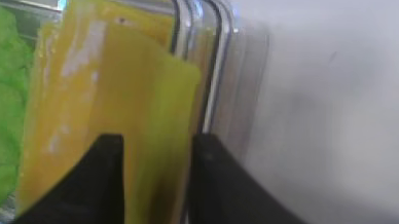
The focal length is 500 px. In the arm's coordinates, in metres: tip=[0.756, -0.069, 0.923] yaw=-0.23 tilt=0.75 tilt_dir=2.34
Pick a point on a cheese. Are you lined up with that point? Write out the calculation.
Cheese: pixel (135, 116)
Where the gripper would land if lowered straight down: (178, 199)
Offset right in the image ~ -0.014 m
Offset up in the image ~ 0.019 m
Image right, in the arm's axes = (cos(yaw), sin(yaw)) = (cos(-0.23), sin(-0.23)) = (0.974, -0.228)
Image up, in the arm's axes = (-sin(yaw), cos(yaw)) = (0.228, 0.974)
Move = offset right * image right + offset up * image up = -0.014 * (0.974, -0.228) + 0.019 * (0.228, 0.974) = (-0.009, 0.022) m
Target = tip + move = (0.756, -0.069) + (-0.009, 0.022) = (0.747, -0.047) m
Length of the move = sqrt((-0.009)**2 + 0.022**2) = 0.024 m
Lined up (within 0.02 m)? 0.024 >= 0.02, so no
